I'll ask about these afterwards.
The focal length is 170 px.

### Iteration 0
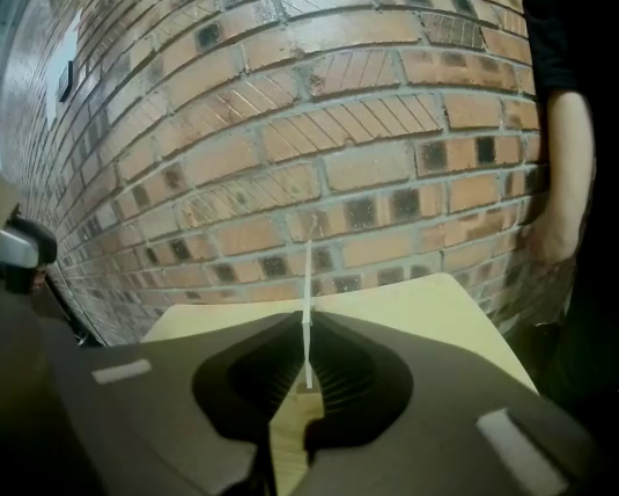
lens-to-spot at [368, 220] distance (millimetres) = 237
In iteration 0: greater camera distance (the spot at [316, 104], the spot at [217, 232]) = spot at [217, 232]
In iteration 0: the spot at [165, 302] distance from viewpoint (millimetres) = 382

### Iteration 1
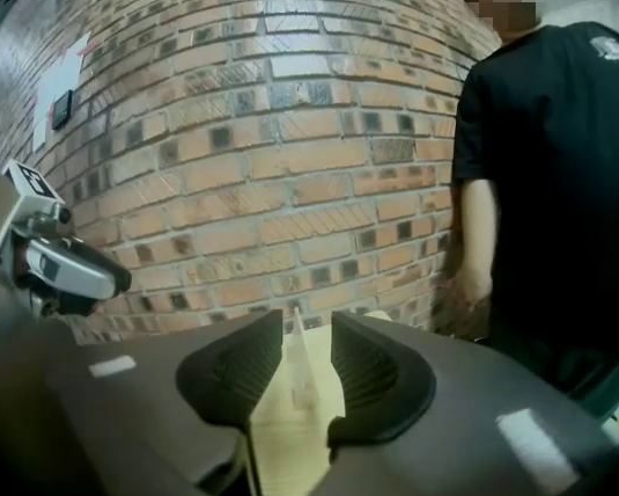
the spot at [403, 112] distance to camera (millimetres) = 289
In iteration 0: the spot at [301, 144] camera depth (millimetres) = 192
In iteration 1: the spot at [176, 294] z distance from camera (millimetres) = 333
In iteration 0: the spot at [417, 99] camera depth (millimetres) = 150
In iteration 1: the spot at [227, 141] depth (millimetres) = 259
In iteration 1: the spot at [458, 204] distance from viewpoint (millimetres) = 388
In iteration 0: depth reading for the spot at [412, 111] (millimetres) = 159
